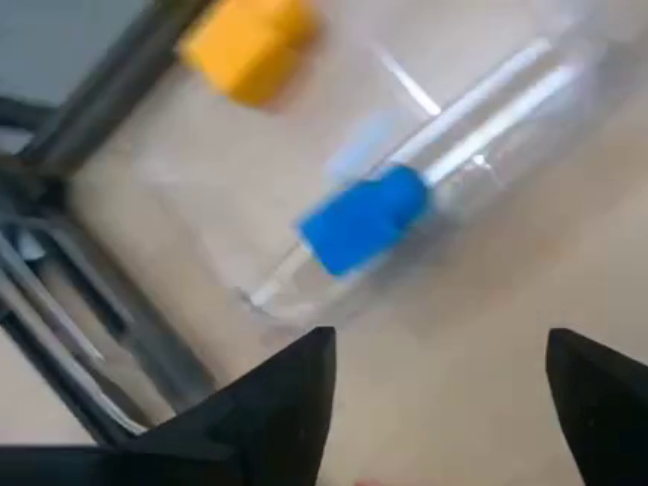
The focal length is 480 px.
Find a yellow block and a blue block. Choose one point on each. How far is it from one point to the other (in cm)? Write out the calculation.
Yellow block: at (248, 42), depth ≈ 21.4 cm
Blue block: at (361, 221), depth ≈ 21.6 cm
Offset in the image plane ≈ 9.4 cm
Depth offset = 21.6 − 21.4 = 0.2 cm
Total distance = √(offset in the image plane² + depth offset²) = √(9.4² + 0.2²) = 9.4 cm
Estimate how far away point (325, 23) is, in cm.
24.1
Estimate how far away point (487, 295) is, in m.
0.249
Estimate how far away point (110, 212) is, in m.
0.279
